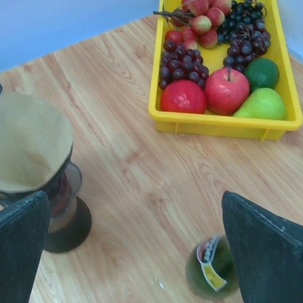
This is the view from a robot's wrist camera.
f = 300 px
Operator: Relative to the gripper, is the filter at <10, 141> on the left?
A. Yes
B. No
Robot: A
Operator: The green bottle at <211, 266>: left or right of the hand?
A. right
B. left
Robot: A
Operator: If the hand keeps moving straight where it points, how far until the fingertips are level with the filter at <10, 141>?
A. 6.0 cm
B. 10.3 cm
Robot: B
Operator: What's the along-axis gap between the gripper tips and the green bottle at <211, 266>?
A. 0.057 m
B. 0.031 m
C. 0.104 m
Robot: B
